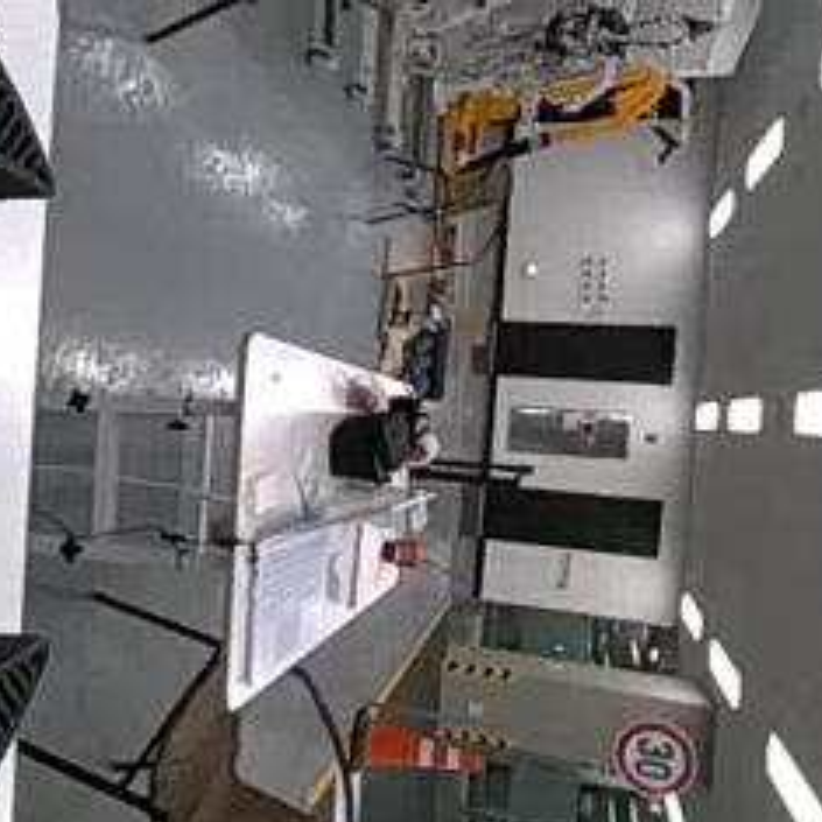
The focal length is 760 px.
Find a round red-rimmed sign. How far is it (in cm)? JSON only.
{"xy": [655, 757], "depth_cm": 438.6}
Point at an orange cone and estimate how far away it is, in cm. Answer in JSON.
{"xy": [397, 746], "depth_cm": 465.2}
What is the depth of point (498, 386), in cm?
927.5
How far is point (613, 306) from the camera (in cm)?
839.6
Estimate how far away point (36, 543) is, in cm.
139.8
